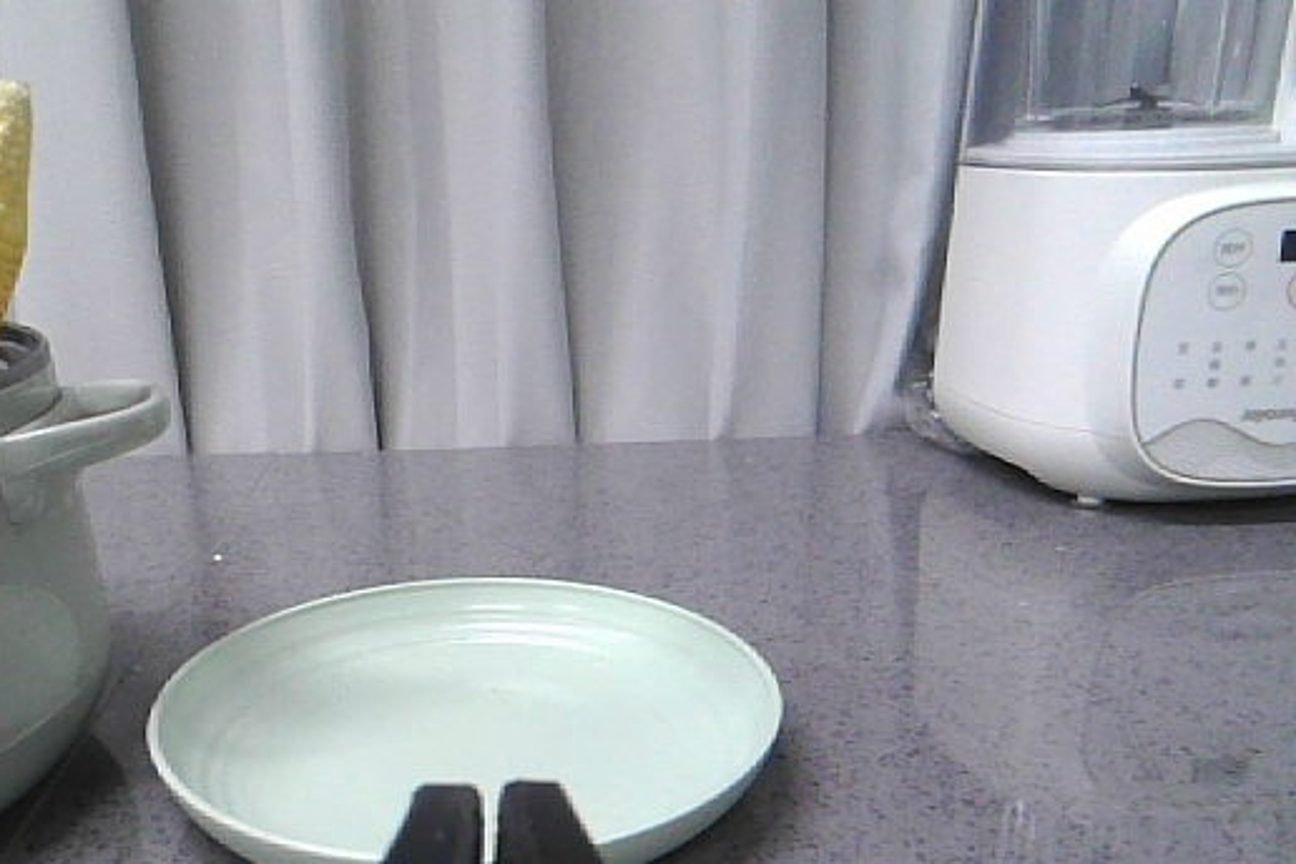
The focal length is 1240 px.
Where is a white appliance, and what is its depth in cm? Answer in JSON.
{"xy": [1134, 280], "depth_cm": 56.9}
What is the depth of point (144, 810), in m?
0.389
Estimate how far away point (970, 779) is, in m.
0.393
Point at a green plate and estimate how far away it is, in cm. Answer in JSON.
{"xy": [445, 691], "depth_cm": 44.3}
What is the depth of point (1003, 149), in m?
0.663
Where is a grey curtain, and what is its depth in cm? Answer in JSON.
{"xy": [568, 227], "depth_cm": 76.7}
